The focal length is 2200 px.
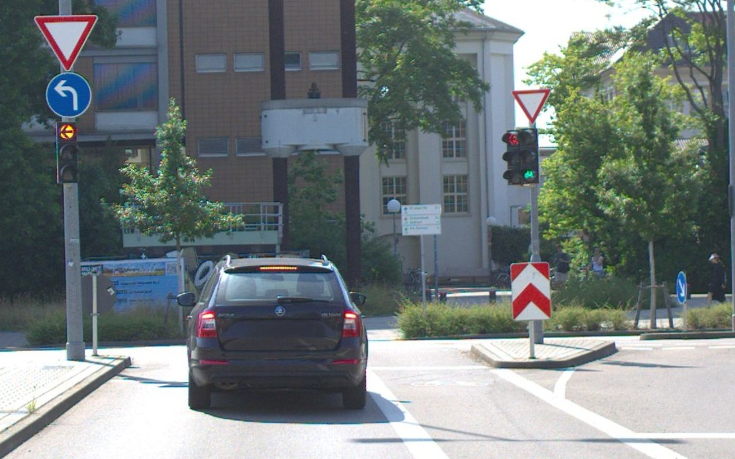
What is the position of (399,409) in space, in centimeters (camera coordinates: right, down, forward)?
(30, 170, 2092)

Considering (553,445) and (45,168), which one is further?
(45,168)

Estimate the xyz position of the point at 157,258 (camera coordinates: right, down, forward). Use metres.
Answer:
(-6.33, 0.87, 66.54)

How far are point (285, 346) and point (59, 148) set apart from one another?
5960cm

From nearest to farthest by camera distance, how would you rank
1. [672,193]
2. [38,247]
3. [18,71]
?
[672,193]
[18,71]
[38,247]

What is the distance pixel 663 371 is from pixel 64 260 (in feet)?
161

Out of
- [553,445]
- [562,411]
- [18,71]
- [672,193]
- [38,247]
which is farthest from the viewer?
[38,247]

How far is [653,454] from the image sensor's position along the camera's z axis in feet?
54.6

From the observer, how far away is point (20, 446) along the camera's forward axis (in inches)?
634

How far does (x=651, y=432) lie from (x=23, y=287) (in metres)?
58.3

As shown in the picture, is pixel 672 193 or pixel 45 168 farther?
pixel 45 168

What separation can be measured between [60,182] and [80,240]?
5.07 metres

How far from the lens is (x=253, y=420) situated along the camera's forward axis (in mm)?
19648

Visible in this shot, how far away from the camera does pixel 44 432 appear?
17.6m

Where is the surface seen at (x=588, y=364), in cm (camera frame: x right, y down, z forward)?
(290, 176, 2906)

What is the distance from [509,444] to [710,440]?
1734mm

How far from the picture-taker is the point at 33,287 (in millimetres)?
74948

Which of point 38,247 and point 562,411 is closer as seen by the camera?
point 562,411

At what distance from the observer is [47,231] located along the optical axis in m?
69.9

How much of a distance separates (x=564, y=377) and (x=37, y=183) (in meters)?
44.8

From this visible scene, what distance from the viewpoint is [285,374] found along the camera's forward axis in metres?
20.4

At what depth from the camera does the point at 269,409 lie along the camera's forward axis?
20.8m

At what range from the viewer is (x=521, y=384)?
24.9 m
